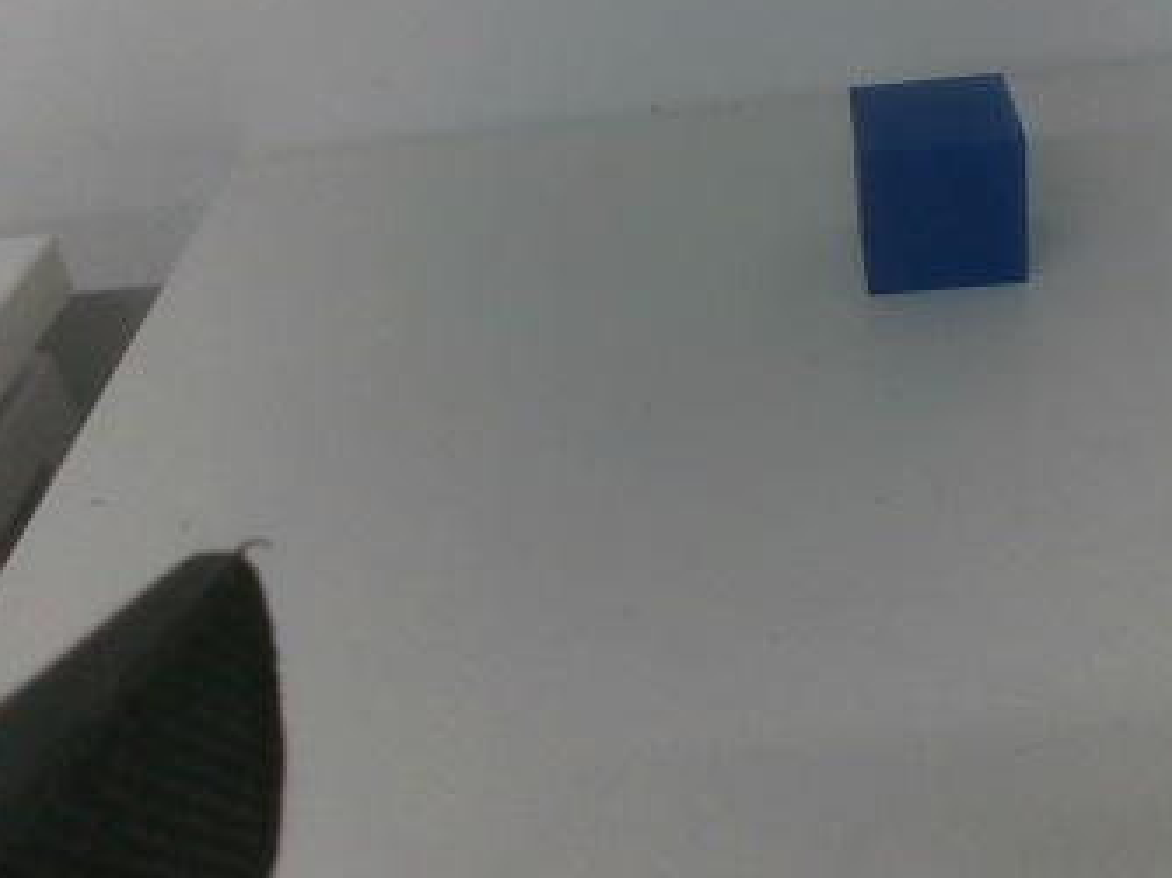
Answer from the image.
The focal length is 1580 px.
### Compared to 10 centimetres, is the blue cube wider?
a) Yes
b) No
b)

